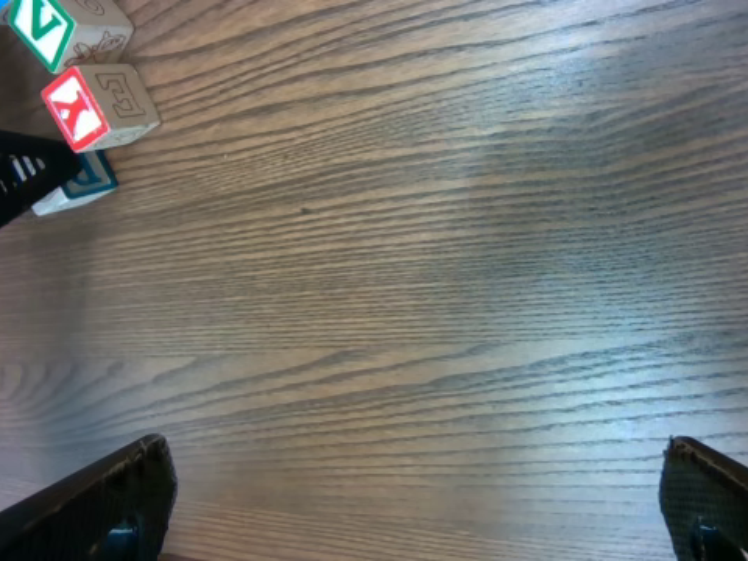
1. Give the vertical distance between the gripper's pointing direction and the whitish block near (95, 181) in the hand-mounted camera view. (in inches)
0.3 inches up
